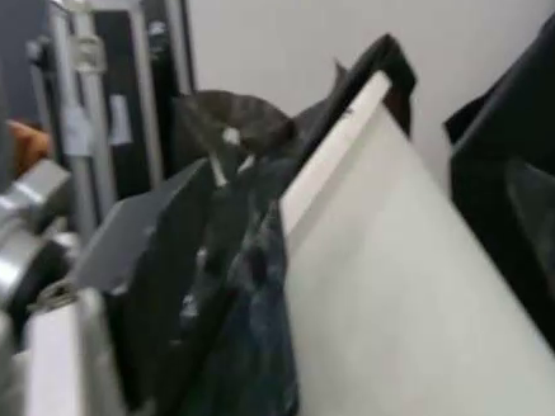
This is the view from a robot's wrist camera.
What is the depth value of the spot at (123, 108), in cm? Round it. 124cm or so.
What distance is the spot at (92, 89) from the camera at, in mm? I'd say 1200mm.
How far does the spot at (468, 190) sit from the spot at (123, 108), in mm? Estimated: 1065mm.
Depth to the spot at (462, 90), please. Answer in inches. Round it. Maybe 18in.
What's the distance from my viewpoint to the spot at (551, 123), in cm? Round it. That's 36cm.
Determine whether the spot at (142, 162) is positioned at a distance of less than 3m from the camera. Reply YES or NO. YES
